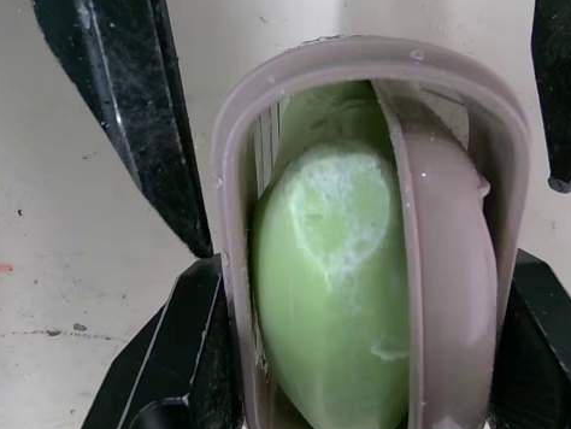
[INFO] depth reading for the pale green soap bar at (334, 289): 2.3 in
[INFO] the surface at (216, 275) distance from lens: 2.9 in
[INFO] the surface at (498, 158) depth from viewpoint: 2.7 in
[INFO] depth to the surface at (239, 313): 2.7 in
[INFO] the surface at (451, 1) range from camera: 5.3 in
